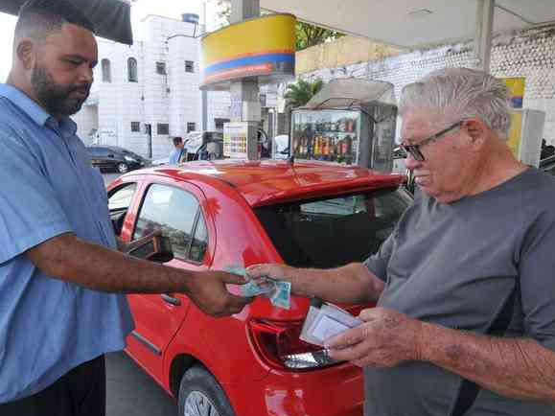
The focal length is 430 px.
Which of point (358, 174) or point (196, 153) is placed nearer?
point (358, 174)

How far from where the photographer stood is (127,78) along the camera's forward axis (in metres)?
27.0

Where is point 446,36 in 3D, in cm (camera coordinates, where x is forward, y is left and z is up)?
(1346, -523, 533)

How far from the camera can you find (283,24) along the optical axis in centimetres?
561

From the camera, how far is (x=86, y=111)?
31.8 meters

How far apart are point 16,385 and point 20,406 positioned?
10cm

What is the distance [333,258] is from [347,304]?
36 centimetres

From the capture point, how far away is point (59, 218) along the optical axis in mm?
1165

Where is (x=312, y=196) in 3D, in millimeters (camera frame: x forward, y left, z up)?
(2158, -175, 56)

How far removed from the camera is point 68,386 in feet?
4.74

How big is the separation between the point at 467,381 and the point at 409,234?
0.46m

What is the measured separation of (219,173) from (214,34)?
15.0ft

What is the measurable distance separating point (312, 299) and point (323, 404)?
66 cm

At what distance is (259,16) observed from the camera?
5.83 m

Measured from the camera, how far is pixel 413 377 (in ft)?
4.11

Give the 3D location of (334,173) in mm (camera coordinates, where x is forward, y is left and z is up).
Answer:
(2518, -328, 200)

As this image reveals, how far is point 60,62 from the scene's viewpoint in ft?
4.35

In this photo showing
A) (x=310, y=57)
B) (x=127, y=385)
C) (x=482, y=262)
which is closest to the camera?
(x=482, y=262)

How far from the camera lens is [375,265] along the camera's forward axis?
64.9 inches

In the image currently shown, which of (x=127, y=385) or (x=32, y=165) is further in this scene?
(x=127, y=385)

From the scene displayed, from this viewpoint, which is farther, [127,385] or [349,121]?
[349,121]

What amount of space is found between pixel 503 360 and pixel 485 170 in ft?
1.61

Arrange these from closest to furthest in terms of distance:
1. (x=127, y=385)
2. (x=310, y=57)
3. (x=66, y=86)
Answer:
(x=66, y=86)
(x=127, y=385)
(x=310, y=57)
